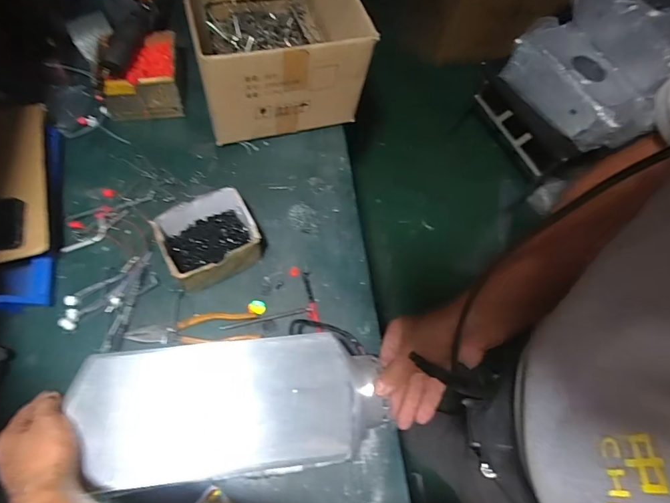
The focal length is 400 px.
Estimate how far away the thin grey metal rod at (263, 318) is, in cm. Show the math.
Endpoints: (218, 328), (308, 310)
Physical size: about 14.8 cm
Size in pixels = sqrt((308 - 218)^2 + (328 - 310)^2) = 92 px
Depth = focal length * physical size / size in pixels = 400 * 14.8 / 92 = 64.3 cm
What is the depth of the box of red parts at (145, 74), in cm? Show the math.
Endpoints: (154, 32), (154, 119)
Physical size: about 17.5 cm
Size in pixels = 119 - 32 = 87 px
Depth = focal length * physical size / size in pixels = 400 * 17.5 / 87 = 80.5 cm
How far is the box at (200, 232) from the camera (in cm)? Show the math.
Endpoints: (163, 258), (253, 215)
Physical size: about 16.3 cm
Size in pixels = sqrt((253 - 163)^2 + (258 - 215)^2) = 100 px
Depth = focal length * physical size / size in pixels = 400 * 16.3 / 100 = 65.2 cm
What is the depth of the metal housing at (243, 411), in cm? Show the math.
Endpoints: (65, 411), (376, 376)
Physical size: about 34.0 cm
Size in pixels = sqrt((376 - 65)^2 + (411 - 376)^2) = 313 px
Depth = focal length * physical size / size in pixels = 400 * 34.0 / 313 = 43.5 cm
